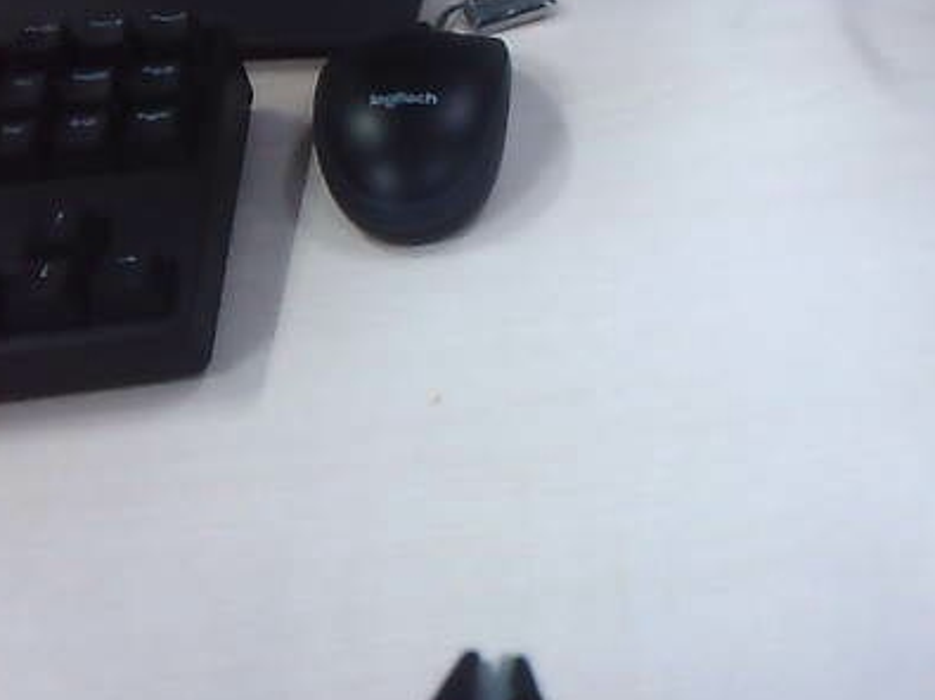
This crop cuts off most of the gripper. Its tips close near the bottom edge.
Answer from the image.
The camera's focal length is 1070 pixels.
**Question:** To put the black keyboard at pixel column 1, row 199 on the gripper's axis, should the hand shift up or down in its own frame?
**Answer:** down

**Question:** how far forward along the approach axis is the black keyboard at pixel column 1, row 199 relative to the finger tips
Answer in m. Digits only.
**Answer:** 0.200

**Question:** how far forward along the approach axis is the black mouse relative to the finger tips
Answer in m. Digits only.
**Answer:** 0.228

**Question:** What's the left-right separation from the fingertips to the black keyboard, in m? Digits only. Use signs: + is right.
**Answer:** -0.157

